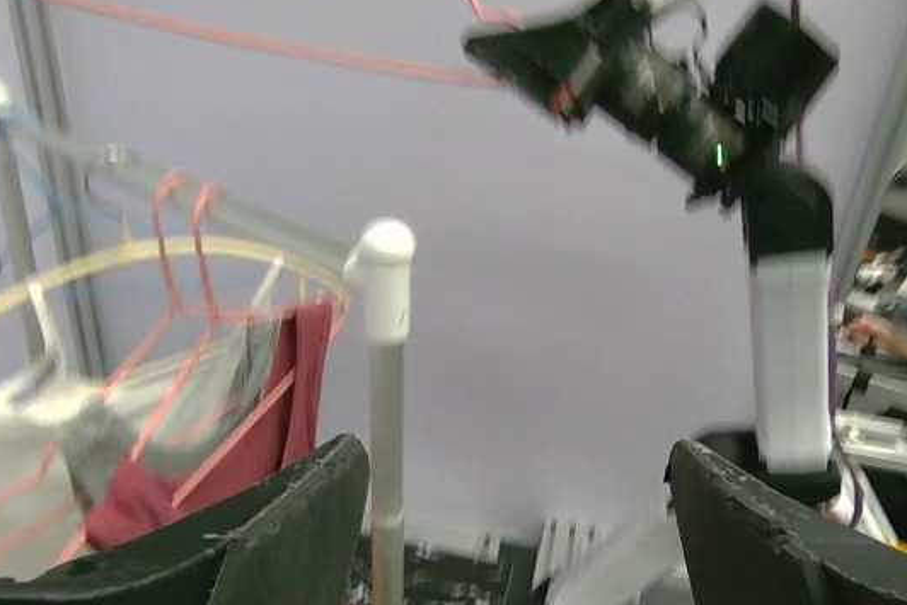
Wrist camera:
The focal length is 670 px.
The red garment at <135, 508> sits 15.4 inches from the gripper's fingertips.
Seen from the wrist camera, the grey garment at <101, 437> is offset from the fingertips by 12.0 inches left.
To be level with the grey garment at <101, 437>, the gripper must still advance 7.2 inches.
